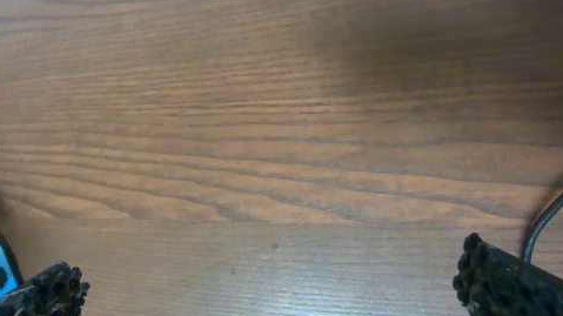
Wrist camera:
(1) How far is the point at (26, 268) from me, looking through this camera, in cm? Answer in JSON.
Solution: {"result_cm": 33.8}
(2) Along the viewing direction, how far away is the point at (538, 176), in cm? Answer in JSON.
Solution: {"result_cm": 23.9}
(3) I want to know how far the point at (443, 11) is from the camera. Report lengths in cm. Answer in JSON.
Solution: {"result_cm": 26.7}
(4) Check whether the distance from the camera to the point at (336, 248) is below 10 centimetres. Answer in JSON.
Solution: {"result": false}
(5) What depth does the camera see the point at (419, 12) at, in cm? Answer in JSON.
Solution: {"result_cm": 27.2}
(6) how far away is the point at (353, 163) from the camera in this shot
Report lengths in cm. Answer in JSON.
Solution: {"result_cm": 27.0}
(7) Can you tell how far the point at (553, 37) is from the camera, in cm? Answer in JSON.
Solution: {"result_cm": 24.7}
